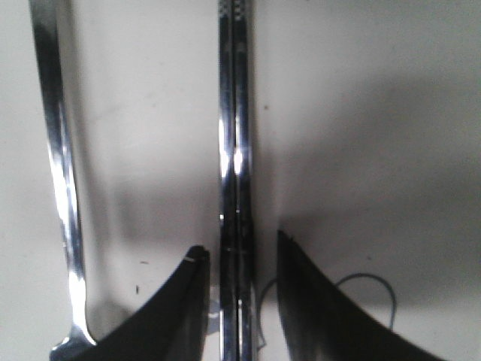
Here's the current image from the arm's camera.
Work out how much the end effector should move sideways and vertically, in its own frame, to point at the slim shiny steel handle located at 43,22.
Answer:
5.9 centimetres to the left and 7.3 centimetres up.
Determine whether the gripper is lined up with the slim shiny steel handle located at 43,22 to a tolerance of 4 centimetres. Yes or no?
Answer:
No.
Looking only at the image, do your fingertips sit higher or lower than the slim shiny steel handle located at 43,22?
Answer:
Lower.
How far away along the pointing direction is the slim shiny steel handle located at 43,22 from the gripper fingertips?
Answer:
1.7 centimetres.
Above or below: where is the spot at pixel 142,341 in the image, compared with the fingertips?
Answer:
Below.
